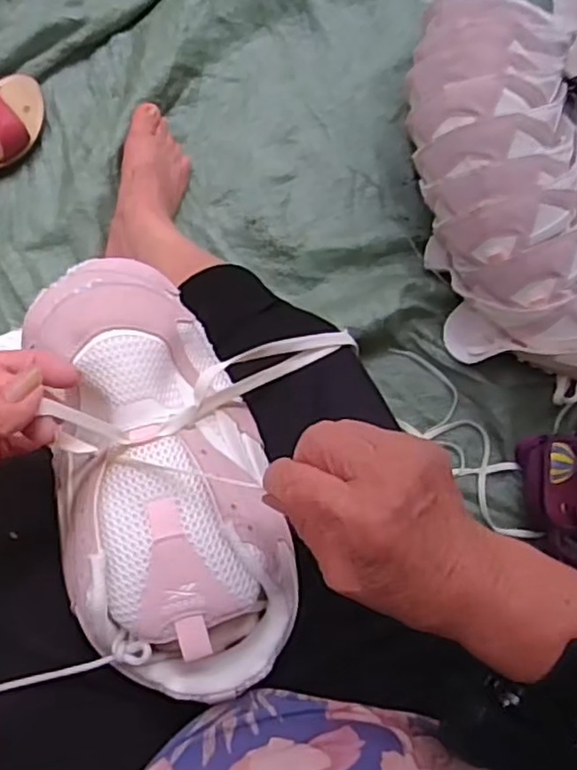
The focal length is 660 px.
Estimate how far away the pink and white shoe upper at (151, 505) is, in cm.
37.4
